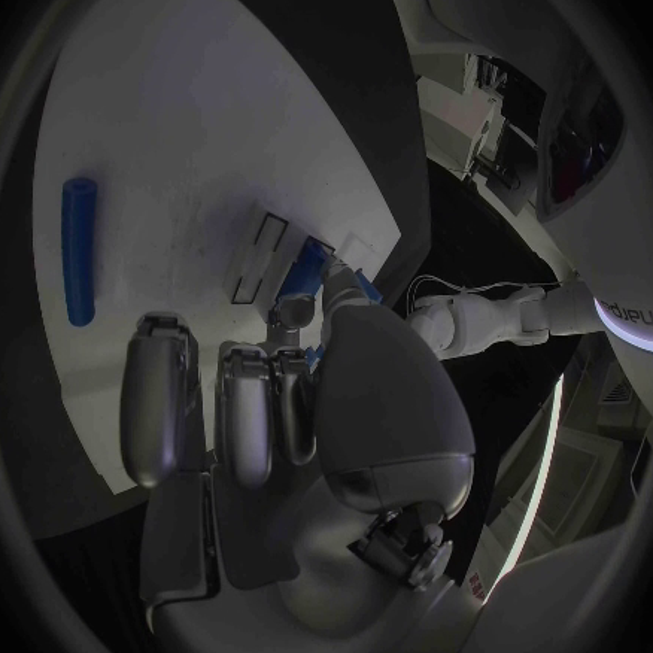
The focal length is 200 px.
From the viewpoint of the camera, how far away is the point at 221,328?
0.486ft

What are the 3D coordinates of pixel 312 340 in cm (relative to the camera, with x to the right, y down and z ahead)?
(-2.1, 1.7, 29.2)

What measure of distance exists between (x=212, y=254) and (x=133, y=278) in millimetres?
48

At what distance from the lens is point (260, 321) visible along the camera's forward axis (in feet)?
0.598

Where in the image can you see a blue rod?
(79, 251)

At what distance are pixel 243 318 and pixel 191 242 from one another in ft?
0.257

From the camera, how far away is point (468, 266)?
1167 millimetres

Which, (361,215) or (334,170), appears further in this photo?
(361,215)

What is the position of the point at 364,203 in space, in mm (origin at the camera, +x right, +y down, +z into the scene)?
(40, -102, 192)

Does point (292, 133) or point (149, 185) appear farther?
point (292, 133)

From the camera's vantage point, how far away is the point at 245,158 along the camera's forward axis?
0.086m

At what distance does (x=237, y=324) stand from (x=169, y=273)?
7.6 centimetres

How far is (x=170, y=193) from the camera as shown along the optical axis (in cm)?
6.8

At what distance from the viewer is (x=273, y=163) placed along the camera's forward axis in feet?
0.328

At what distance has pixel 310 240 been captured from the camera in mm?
137

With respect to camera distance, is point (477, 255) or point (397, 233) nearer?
point (397, 233)

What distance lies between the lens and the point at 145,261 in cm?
7.4

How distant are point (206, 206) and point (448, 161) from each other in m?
1.765
